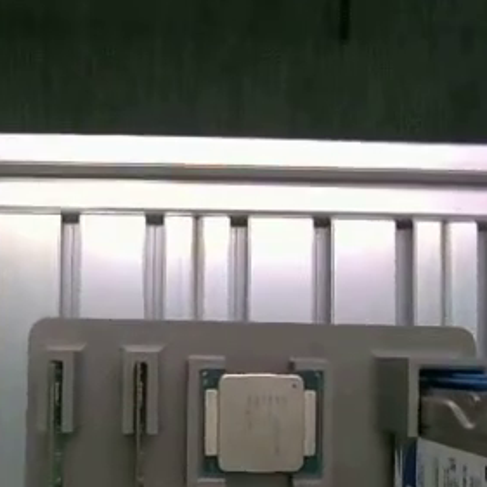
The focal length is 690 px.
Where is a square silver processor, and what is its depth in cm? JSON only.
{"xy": [262, 408], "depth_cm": 30.1}
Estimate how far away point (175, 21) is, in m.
1.189
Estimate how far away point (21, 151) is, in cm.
32.3
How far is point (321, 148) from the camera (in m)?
0.327
